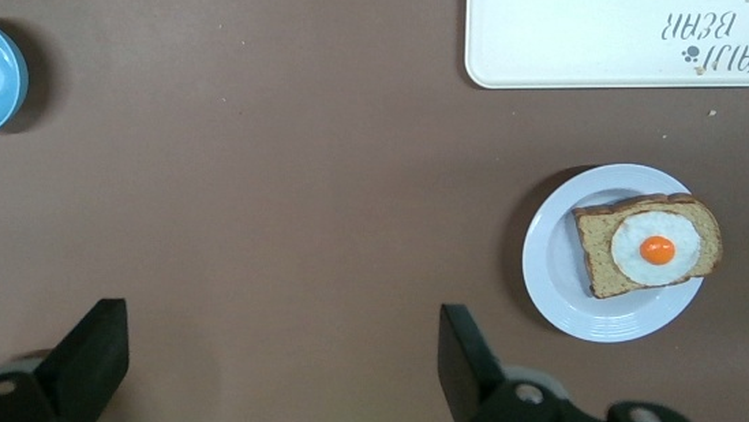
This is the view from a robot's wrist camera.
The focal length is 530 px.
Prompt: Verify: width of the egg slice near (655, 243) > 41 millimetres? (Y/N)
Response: Y.

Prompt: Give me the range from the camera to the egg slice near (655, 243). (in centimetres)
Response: 59.0 centimetres.

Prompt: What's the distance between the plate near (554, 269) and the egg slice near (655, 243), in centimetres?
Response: 11.2 centimetres.

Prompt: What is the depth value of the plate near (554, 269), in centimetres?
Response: 63.4 centimetres.

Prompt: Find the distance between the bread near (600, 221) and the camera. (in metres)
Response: 0.597 metres.

